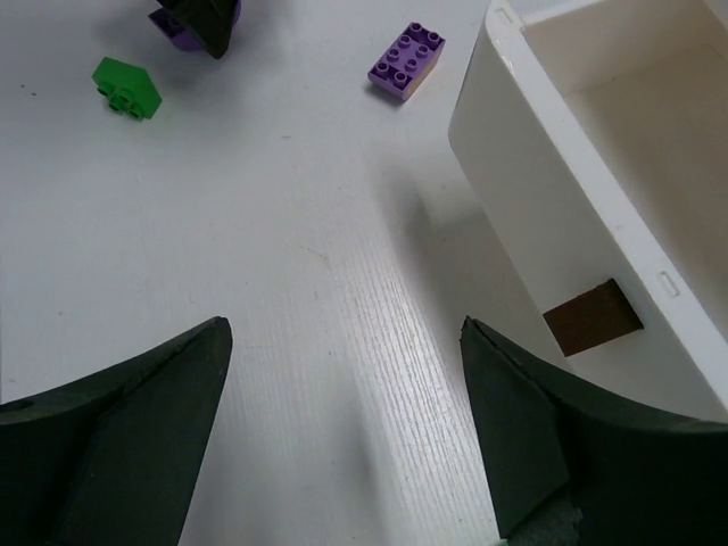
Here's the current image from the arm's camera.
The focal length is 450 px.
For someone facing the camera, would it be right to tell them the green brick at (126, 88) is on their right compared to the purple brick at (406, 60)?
yes

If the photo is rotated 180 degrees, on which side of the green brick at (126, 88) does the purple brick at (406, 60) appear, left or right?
left

